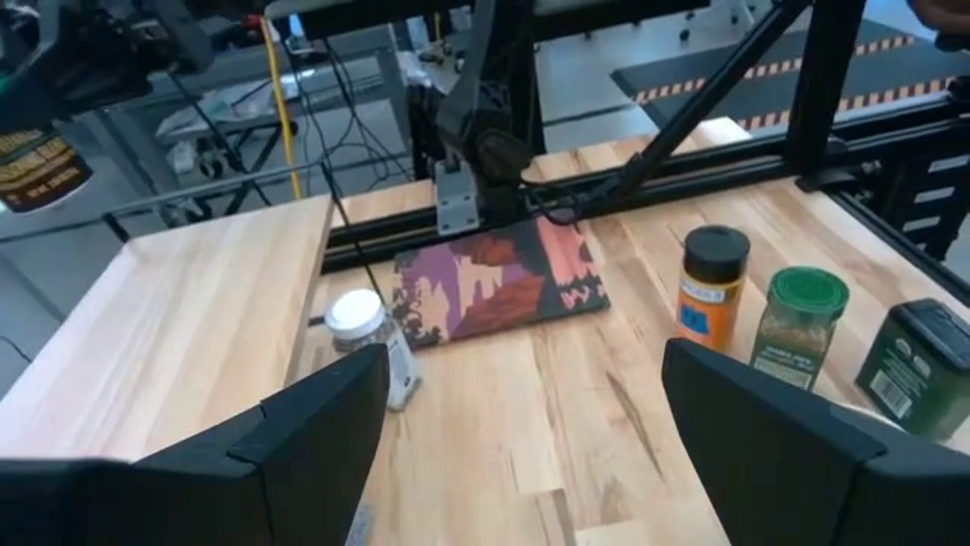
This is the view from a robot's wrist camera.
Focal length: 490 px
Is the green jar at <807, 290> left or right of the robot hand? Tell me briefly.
right
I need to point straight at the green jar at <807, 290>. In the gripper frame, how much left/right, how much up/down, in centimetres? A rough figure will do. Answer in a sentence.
Shift 19 cm right and 6 cm down.
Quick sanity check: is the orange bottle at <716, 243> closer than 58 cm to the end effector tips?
yes
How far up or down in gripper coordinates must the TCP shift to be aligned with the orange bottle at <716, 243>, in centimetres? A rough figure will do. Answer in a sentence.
Shift 4 cm down.
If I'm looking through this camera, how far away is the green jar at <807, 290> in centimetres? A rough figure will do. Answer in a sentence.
It's roughly 31 cm from the lens.
